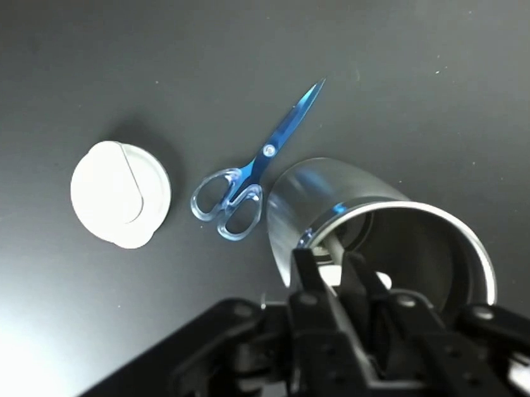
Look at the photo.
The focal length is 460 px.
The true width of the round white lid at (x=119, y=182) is 3.4 inches.
